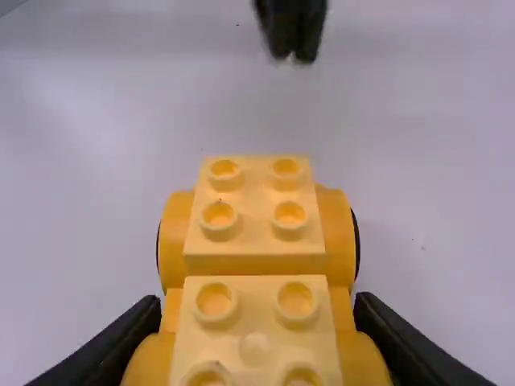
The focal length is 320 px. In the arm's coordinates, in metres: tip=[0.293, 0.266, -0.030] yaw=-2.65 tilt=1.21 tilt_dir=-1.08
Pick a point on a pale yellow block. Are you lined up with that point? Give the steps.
Pale yellow block: pixel (251, 330)
Where the gripper would land if lowered vertically: (260, 312)
Offset right in the image ≈ -0.002 m
Offset up in the image ≈ -0.016 m
Image right, in the arm's axes = (cos(yaw), sin(yaw)) = (cos(-2.65), sin(-2.65)) = (-0.882, -0.472)
Image up, in the arm's axes = (-sin(yaw), cos(yaw)) = (0.472, -0.882)
Move = offset right * image right + offset up * image up = -0.002 * (-0.882, -0.472) + (-0.016) * (0.472, -0.882) = (-0.006, 0.015) m
Goal = tip + move = (0.293, 0.266) + (-0.006, 0.015) = (0.287, 0.281) m
Distance to move = sqrt((-0.006)^2 + 0.015^2) = 0.016 m
Lined up (within 0.02 m)? 0.016 < 0.02, so yes
